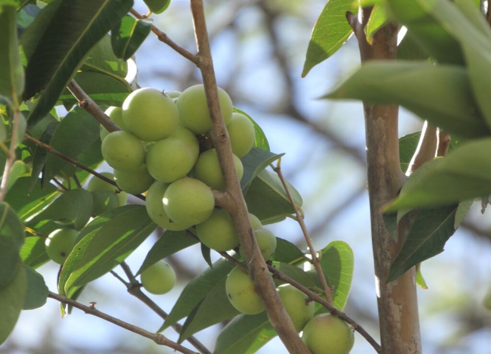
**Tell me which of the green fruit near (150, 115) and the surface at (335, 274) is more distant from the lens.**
The surface at (335, 274) sits farther back.

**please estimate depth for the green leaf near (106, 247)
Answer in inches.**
18.2 inches, roughly.

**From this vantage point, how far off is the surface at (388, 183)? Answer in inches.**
Roughly 18.2 inches.

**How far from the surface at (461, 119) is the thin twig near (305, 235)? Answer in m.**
Approximately 0.201 metres.

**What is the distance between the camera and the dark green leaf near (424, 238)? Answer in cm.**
I'd say 42.6 centimetres.

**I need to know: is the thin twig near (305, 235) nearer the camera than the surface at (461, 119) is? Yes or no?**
No.

